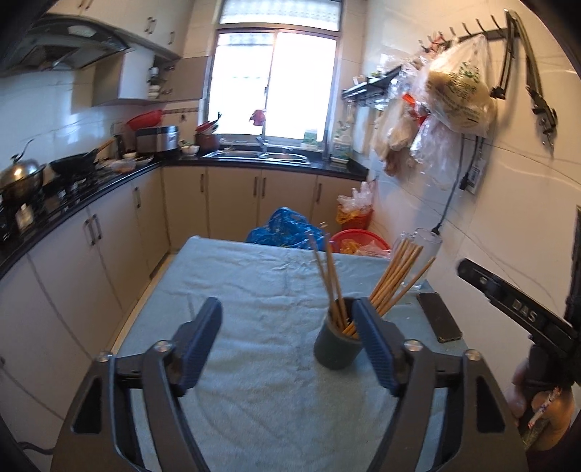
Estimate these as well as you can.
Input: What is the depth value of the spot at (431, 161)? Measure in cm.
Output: In this image, the depth of the spot at (431, 161) is roughly 60.6 cm.
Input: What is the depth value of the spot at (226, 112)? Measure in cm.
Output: In this image, the depth of the spot at (226, 112) is roughly 173.0 cm.
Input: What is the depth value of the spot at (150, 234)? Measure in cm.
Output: In this image, the depth of the spot at (150, 234) is roughly 131.3 cm.
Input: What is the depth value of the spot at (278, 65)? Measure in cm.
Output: In this image, the depth of the spot at (278, 65) is roughly 152.5 cm.
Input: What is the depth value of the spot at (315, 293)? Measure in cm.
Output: In this image, the depth of the spot at (315, 293) is roughly 48.7 cm.
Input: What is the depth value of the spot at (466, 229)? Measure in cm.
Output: In this image, the depth of the spot at (466, 229) is roughly 54.0 cm.
